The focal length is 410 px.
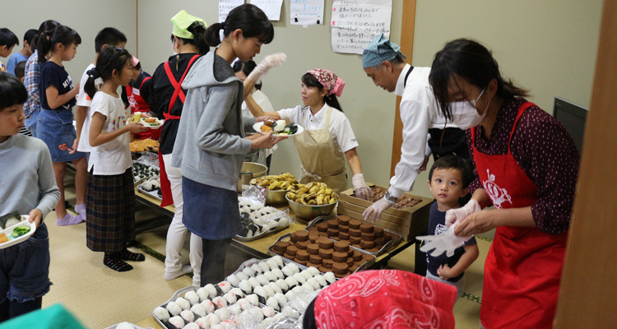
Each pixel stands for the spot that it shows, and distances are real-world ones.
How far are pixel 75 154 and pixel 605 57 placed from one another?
4221mm

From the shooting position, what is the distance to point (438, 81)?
48.8 inches

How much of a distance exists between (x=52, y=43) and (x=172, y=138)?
1885 mm

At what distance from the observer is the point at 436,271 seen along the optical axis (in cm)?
211

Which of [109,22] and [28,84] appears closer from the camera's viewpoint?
[28,84]

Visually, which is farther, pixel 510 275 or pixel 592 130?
pixel 510 275

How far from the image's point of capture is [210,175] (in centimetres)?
184

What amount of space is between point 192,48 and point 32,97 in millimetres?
2355

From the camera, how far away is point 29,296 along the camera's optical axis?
1.73m

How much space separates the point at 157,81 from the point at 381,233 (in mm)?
1636

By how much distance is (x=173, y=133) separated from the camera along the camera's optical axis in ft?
8.27

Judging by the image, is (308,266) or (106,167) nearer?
(308,266)

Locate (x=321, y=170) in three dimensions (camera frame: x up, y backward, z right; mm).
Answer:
(-47, -3143, 98)

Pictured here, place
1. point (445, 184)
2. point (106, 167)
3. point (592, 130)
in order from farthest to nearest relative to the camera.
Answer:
point (106, 167), point (445, 184), point (592, 130)

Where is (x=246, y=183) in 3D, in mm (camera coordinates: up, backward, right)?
(-143, -3166, -481)

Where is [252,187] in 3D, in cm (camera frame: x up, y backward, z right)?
(-16, -286, -39)

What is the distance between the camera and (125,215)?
3152 mm

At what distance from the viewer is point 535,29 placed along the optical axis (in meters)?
3.06

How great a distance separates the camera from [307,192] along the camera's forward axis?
2.67 m

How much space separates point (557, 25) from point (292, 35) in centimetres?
256

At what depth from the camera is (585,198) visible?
417mm

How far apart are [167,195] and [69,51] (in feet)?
5.91

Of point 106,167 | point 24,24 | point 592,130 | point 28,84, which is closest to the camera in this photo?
point 592,130
